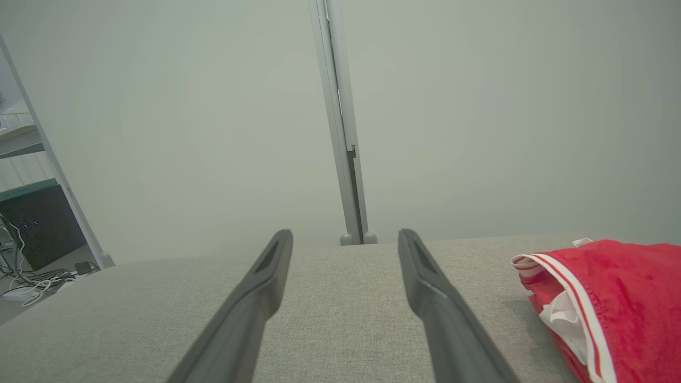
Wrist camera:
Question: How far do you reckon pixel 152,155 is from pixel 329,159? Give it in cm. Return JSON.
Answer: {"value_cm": 56.3}

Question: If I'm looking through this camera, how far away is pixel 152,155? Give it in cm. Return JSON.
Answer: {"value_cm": 80.6}

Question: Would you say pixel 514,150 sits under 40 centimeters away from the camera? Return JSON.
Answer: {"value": false}

